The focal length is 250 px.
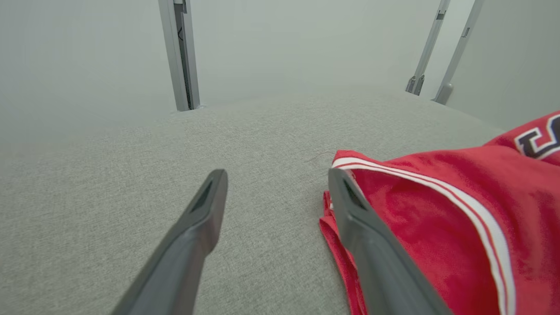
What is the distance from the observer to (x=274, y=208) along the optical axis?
218 millimetres

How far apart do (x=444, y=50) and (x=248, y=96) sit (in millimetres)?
870

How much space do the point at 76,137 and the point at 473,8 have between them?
118.7 cm

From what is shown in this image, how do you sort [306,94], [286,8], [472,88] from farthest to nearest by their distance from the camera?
[472,88], [286,8], [306,94]

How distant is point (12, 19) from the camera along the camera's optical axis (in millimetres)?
414

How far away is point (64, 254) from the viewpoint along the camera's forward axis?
0.558 feet

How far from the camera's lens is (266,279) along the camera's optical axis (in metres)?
0.168

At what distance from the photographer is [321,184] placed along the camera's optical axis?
0.812ft

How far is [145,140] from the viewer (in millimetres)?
301

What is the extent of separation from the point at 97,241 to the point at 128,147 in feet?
0.437

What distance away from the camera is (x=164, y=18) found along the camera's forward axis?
0.543m

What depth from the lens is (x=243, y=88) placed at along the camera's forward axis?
0.737m

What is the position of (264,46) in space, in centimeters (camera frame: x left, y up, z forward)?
(4.4, 30.6, 69.9)

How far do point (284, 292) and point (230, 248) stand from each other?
0.161 ft

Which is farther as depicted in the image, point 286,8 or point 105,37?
point 286,8

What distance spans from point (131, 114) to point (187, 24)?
25.1 cm

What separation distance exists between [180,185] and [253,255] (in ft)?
0.330

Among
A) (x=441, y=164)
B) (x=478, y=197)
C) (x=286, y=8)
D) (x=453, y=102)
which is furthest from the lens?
(x=453, y=102)

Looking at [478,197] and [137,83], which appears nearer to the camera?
[478,197]

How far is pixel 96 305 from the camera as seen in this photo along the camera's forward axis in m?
0.145

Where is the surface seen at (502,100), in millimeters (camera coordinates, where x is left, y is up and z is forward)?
(-787, 201, 860)

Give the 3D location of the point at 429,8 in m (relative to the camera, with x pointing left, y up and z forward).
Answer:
(-0.559, 0.561, 0.923)

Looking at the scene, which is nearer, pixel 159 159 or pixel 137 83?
pixel 159 159
